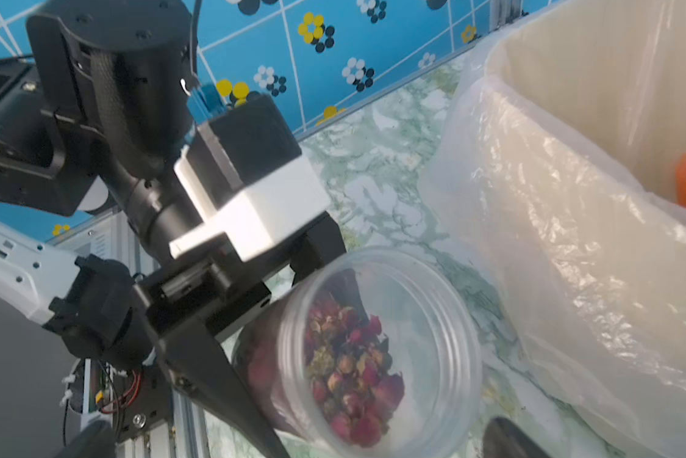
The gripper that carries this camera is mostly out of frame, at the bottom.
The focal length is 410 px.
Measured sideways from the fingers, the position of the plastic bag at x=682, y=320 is 6 in right.
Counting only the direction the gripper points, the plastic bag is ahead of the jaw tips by 2 in.
